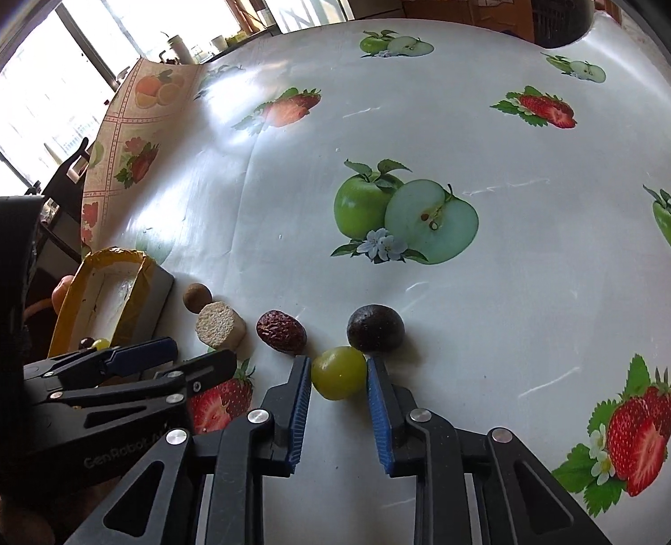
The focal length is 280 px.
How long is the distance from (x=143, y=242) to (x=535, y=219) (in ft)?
1.19

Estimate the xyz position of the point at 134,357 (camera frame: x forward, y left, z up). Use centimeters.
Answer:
(14.1, 13.5, -5.4)

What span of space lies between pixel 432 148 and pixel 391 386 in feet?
0.54

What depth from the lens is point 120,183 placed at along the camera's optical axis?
0.32 metres

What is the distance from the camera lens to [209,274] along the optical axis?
0.657 feet

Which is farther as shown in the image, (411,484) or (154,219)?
(154,219)

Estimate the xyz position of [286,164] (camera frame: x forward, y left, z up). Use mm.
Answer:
(209, 40, 88)

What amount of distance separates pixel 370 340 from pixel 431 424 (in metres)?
0.06

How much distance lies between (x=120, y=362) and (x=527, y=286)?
245 mm

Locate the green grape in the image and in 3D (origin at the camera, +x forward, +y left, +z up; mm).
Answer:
(338, 372), at (115, -1, -44)

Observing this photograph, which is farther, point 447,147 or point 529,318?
point 447,147

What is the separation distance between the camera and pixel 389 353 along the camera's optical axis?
130 millimetres

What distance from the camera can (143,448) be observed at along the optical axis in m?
0.06

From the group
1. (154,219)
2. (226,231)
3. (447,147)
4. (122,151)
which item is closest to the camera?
(447,147)

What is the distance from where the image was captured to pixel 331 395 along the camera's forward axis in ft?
0.38

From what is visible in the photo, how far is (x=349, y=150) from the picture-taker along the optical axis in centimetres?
19.6

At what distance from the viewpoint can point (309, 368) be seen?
4.53 inches

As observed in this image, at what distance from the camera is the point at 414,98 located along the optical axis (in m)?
0.20
